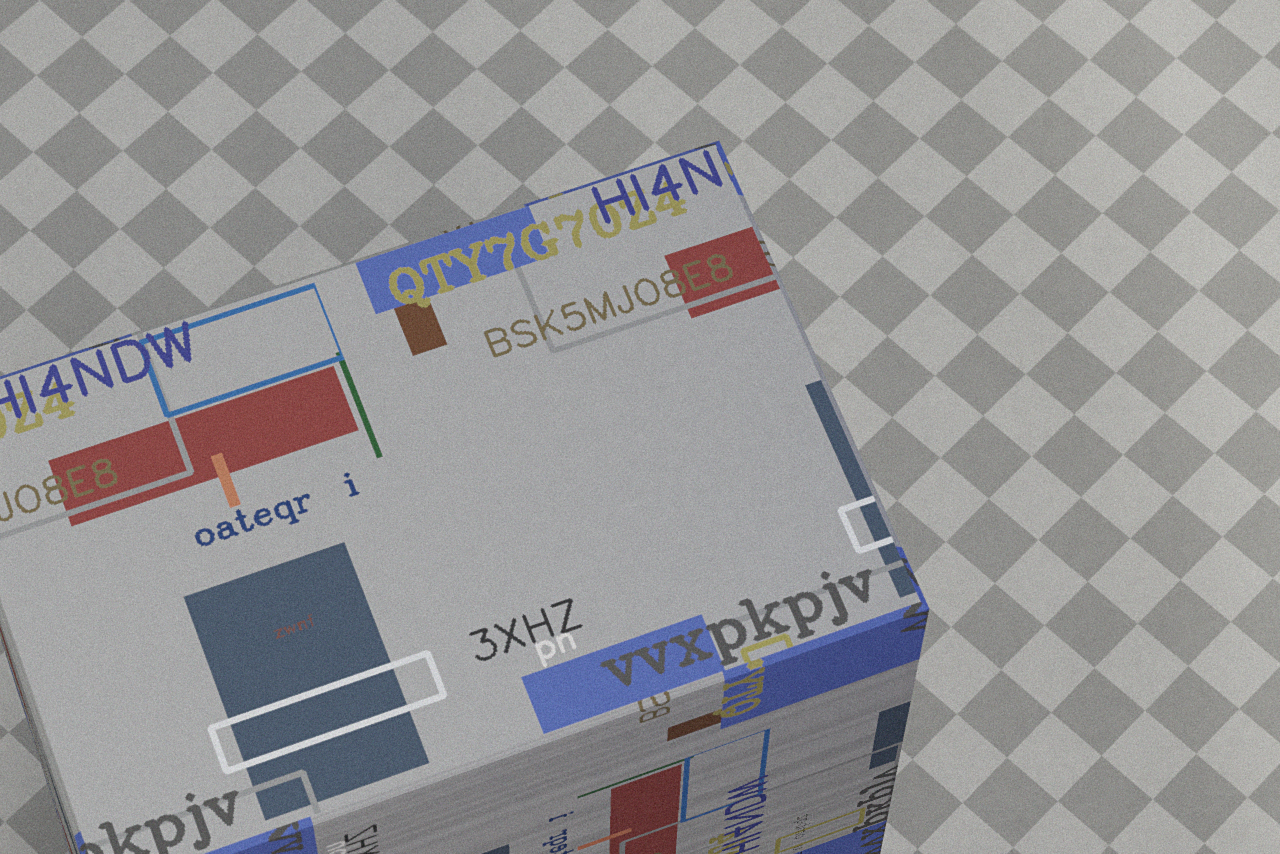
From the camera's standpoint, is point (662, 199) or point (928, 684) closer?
point (662, 199)

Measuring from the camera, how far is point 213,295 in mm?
655

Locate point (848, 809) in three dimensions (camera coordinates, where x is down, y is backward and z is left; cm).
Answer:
(4.7, -50.5, -2.6)

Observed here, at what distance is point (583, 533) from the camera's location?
457mm

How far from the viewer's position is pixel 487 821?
1.513 feet

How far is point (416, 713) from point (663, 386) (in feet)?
0.16

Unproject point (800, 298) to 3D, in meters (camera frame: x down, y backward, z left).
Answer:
(-0.020, -0.657, -0.026)

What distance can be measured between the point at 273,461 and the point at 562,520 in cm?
3.3

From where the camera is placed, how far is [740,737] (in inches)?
18.42

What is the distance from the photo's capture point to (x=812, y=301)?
2.153ft

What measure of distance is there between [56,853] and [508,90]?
14.7cm

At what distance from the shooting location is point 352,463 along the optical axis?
460 millimetres

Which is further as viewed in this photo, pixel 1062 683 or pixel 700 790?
pixel 1062 683

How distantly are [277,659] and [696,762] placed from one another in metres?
0.05

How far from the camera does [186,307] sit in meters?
0.65

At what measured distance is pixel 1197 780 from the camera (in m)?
0.62

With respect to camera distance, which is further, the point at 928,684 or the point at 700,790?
the point at 928,684

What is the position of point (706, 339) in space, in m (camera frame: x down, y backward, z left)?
(-0.010, -0.467, -0.008)

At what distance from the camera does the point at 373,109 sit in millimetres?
670

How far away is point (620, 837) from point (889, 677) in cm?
3.9

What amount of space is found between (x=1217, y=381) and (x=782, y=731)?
0.654ft
